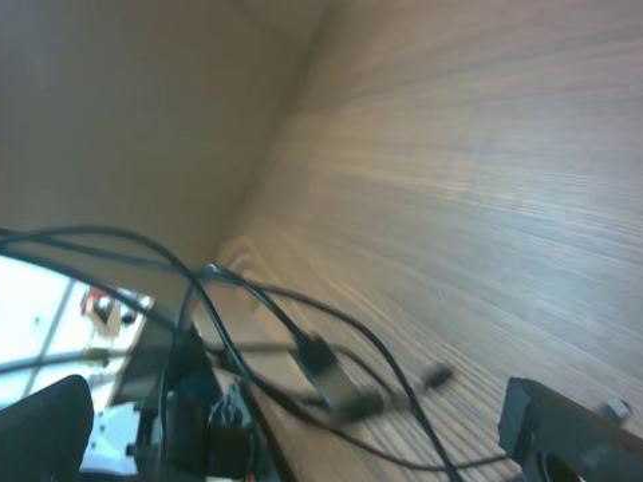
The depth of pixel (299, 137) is 85.4 cm.
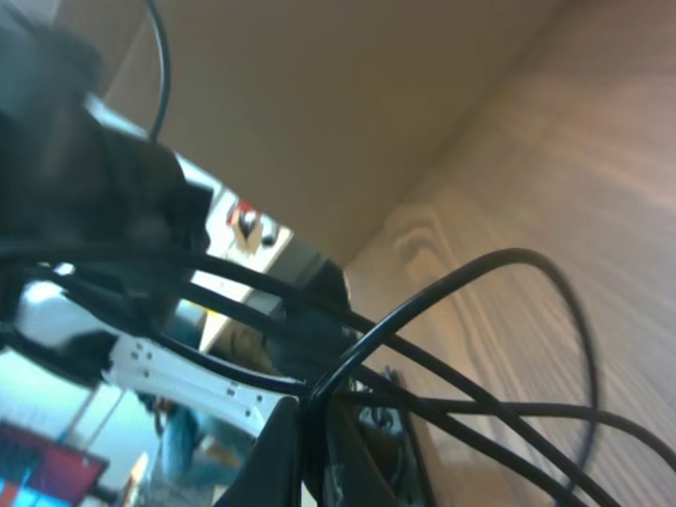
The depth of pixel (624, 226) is 46.9 cm.
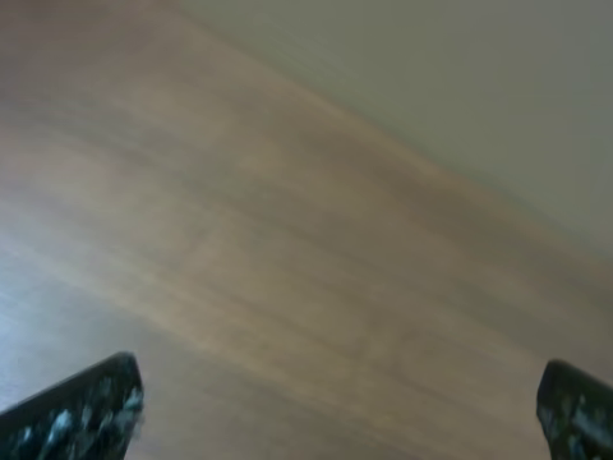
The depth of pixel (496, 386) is 36.3 cm.
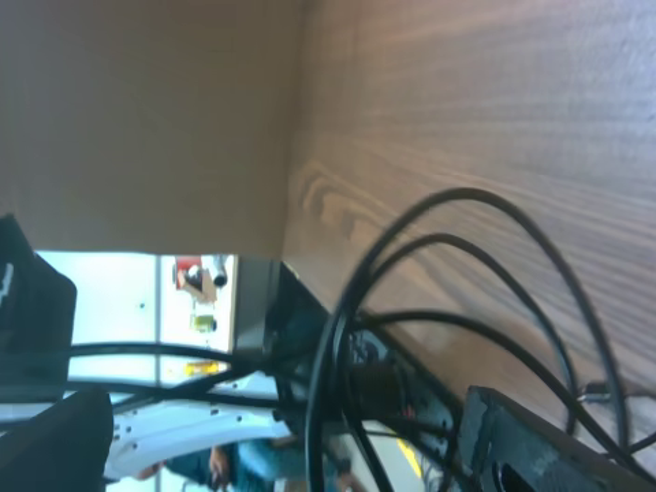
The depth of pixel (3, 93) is 76.0 cm.
